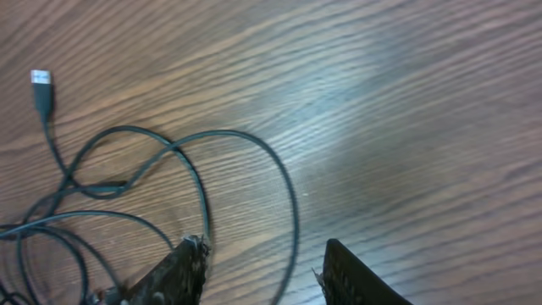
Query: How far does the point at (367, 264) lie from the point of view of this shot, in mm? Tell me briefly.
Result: Approximately 210 millimetres.
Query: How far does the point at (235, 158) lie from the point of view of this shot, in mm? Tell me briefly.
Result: Approximately 231 millimetres.
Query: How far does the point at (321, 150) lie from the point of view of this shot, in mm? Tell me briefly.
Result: Approximately 214 millimetres.
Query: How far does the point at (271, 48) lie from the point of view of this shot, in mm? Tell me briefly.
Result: Approximately 219 millimetres.
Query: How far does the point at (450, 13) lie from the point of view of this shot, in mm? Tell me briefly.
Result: Approximately 188 millimetres.
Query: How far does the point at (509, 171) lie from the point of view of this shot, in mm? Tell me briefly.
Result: Approximately 185 millimetres.
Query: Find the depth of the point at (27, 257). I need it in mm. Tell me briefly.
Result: Around 294 millimetres.
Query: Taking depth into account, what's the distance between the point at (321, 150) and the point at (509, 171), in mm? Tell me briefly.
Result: About 127 millimetres apart.
